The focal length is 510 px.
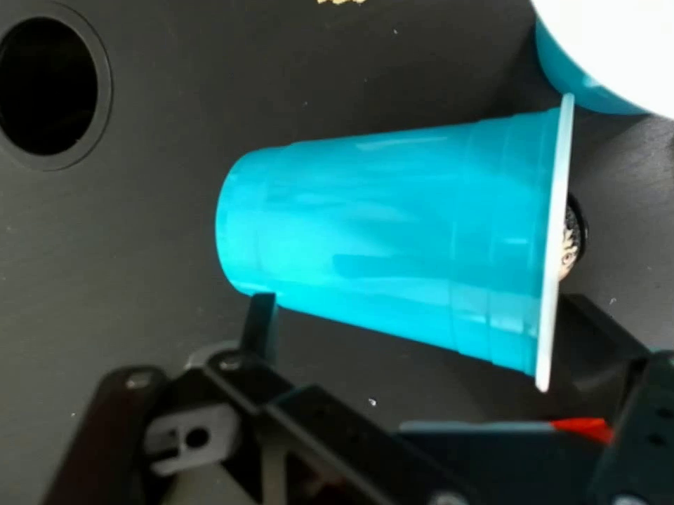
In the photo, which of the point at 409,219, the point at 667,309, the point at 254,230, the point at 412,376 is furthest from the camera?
the point at 412,376

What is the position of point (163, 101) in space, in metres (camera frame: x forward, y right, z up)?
(0.257, -0.087, 0.076)

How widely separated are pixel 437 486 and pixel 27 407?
0.321 m

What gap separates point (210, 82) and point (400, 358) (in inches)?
6.40

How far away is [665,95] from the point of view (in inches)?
4.10

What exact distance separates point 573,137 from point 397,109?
7.3 cm

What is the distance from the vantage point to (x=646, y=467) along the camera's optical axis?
7.8 centimetres

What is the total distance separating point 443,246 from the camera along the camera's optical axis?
14.1cm

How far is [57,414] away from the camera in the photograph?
0.306 m

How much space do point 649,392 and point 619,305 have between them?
0.136m

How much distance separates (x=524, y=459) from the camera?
0.295ft

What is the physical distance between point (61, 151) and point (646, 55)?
274mm

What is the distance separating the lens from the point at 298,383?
0.264m

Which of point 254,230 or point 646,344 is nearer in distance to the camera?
point 254,230

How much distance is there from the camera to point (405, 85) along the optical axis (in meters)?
0.228

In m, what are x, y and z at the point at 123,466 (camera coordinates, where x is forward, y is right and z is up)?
(0.083, -0.035, -0.035)

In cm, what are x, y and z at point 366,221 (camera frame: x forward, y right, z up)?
(15.5, 0.9, 0.9)

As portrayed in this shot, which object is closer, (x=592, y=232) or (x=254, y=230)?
(x=254, y=230)

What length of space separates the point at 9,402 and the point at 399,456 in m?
0.325

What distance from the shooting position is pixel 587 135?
0.703 ft

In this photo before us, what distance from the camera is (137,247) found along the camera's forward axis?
0.274 metres

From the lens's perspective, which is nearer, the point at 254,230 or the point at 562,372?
the point at 254,230

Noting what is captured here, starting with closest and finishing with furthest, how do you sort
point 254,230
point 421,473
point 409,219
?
point 421,473 → point 409,219 → point 254,230
